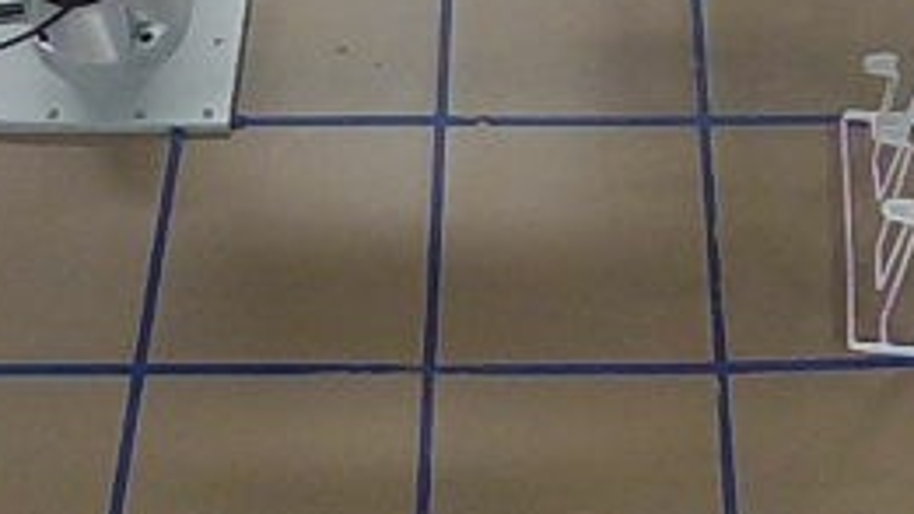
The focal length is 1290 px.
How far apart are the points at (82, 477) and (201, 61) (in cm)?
39.3
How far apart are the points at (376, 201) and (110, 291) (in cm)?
23.7
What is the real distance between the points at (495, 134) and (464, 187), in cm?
6.1
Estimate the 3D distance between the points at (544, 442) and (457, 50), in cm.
39.1
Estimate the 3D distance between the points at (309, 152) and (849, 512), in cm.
55.7
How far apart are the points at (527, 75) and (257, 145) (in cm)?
25.4
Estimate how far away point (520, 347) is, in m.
1.069
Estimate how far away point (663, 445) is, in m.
1.028
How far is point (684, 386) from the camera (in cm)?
105.2
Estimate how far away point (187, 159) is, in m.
1.162
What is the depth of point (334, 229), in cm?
112.6
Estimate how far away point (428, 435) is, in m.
1.032
